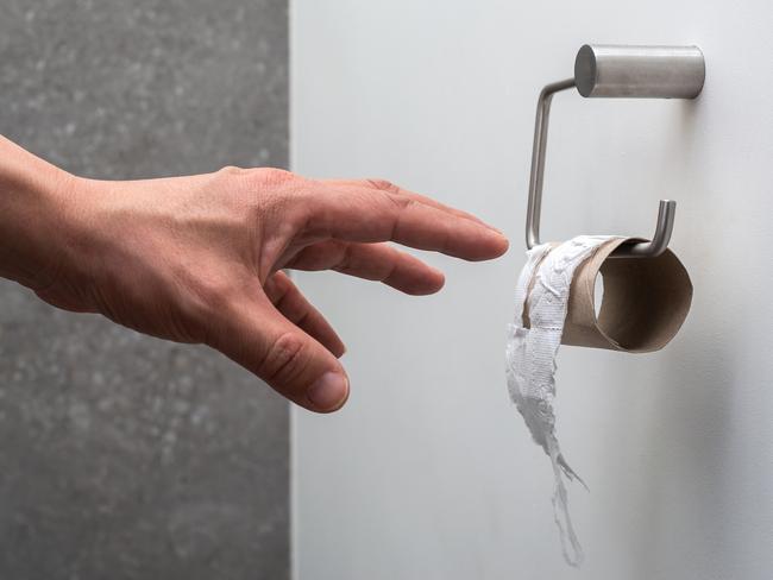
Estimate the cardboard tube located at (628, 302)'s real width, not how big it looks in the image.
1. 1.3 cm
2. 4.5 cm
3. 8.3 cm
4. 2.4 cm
2. 4.5 cm
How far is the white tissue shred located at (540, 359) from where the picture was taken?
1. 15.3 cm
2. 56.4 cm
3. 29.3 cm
2. 56.4 cm
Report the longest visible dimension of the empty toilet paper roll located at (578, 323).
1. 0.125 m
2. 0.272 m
1. 0.125 m
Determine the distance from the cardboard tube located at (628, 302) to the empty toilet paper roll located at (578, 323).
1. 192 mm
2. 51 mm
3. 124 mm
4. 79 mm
2. 51 mm
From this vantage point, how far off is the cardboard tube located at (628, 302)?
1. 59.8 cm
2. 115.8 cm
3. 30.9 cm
1. 59.8 cm
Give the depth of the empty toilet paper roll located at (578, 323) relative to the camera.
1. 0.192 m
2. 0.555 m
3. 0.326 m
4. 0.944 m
2. 0.555 m
